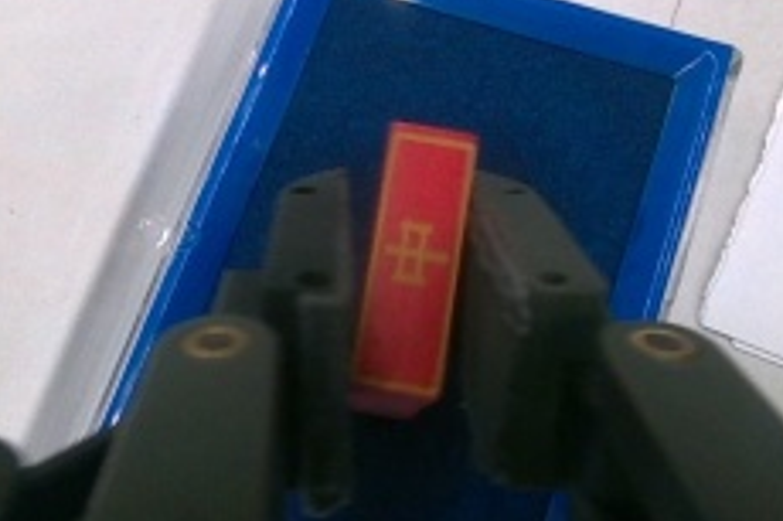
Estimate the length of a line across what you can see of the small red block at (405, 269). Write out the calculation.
True span ≈ 1.2 cm
Endpoints: (369, 264), (457, 277)
Span in the image = √((457 − 369)² + (277 − 264)²) = 89 px
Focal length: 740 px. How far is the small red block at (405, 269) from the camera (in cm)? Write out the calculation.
Distance = focal length × true span ÷ span in the image = 740 × 1.2 ÷ 89 = 10.0 cm
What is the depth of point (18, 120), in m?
0.16
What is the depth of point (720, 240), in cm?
14.1
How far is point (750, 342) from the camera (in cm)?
13.6
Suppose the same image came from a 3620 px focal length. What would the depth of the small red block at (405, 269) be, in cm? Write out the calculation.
Distance = focal length × true span ÷ span in the image = 3620 × 1.2 ÷ 89 = 48.8 cm
